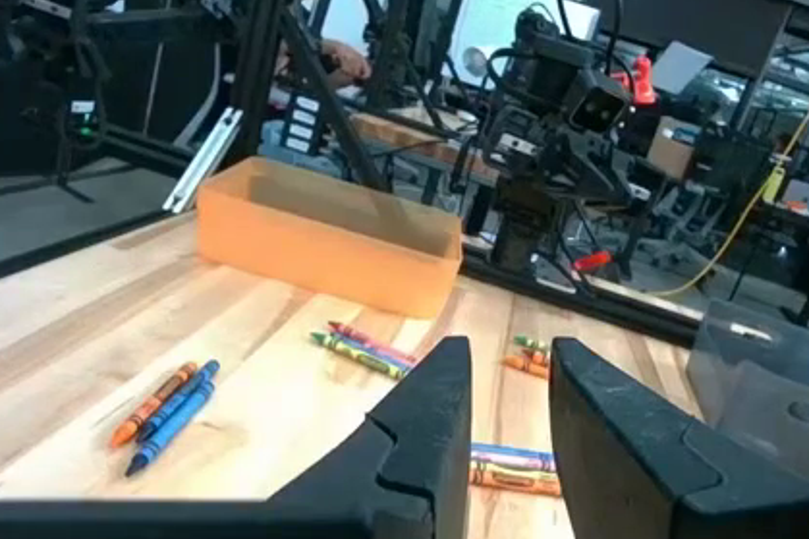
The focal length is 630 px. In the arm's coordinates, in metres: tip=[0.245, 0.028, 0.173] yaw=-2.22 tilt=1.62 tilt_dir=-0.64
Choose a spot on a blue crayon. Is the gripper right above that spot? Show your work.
Blue crayon: at (151, 447)
Where the gripper would land: below the image
Gap right in the image ≈ -0.129 m
Gap up in the image ≈ 0.185 m
Image right, in the arm's axes = (cos(yaw), sin(yaw)) = (cos(-2.22), sin(-2.22)) = (-0.605, -0.797)
Image up, in the arm's axes = (-sin(yaw), cos(yaw)) = (0.797, -0.605)
Move = gap right × image right + gap up × image up = -0.129 × (-0.605, -0.797) + 0.185 × (0.797, -0.605) = (0.225, -0.009) m
New position = tip + move = (0.245, 0.028) + (0.225, -0.009) = (0.470, 0.019) m
Length of the move = √(0.225² + (-0.009)²) = 0.225 m
Lined up (within 0.02 m)? 0.225 ≥ 0.02, so no
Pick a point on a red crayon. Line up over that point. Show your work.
Red crayon: at (340, 329)
Where the gripper would land: below the image
Gap right in the image ≈ -0.067 m
Gap up in the image ≈ 0.387 m
Image right, in the arm's axes = (cos(yaw), sin(yaw)) = (cos(-2.22), sin(-2.22)) = (-0.605, -0.797)
Image up, in the arm's axes = (-sin(yaw), cos(yaw)) = (0.797, -0.605)
Move = gap right × image right + gap up × image up = -0.067 × (-0.605, -0.797) + 0.387 × (0.797, -0.605) = (0.349, -0.181) m
New position = tip + move = (0.245, 0.028) + (0.349, -0.181) = (0.594, -0.153) m
Length of the move = √(0.349² + (-0.181)²) = 0.393 m
Lined up already (within 0.02 m)? 0.393 ≥ 0.02, so no
